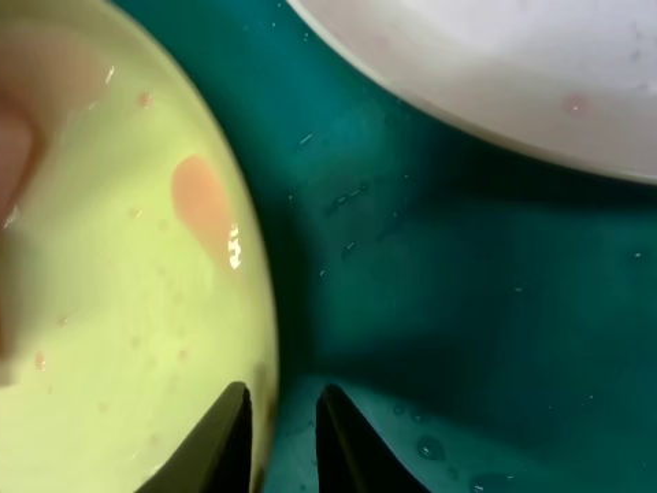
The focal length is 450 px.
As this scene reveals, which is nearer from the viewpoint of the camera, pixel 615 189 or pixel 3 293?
pixel 615 189

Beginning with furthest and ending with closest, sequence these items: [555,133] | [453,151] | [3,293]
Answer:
[3,293], [453,151], [555,133]

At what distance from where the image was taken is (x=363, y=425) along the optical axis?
74 millimetres

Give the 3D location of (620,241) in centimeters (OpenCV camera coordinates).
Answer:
(5.7, -0.1, 9.4)

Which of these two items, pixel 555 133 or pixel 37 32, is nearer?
pixel 555 133

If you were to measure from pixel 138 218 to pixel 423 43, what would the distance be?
79 millimetres

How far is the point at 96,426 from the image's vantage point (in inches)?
4.67

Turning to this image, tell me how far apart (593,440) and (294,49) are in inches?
4.22

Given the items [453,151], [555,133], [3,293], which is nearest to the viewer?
[555,133]

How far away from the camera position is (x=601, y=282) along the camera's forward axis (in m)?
0.095

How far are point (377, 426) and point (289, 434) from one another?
0.075 feet

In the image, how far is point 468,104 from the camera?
0.267 feet

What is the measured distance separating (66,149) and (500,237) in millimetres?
113

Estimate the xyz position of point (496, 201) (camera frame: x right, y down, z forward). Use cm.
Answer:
(3.5, -0.9, 9.8)

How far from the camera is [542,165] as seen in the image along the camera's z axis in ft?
0.312

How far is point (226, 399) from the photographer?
3.21 inches

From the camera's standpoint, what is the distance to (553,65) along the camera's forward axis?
3.28 inches

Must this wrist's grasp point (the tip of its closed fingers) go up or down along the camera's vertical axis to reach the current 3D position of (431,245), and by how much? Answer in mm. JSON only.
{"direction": "up", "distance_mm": 35}

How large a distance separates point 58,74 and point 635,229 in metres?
0.142

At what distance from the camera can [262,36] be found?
0.343 feet

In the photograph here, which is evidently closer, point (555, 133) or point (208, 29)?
point (555, 133)

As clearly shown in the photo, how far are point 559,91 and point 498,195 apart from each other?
0.075ft

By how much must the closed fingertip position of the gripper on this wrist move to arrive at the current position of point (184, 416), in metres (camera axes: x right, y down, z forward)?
(-0.028, 0.010, 0.019)

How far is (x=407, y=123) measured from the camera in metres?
0.100

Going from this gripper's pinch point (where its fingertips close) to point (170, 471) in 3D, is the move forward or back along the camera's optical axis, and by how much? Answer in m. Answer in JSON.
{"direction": "back", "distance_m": 0.037}

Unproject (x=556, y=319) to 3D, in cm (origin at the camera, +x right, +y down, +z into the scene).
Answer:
(4.7, 1.5, 9.8)

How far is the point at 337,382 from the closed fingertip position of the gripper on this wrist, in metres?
0.020
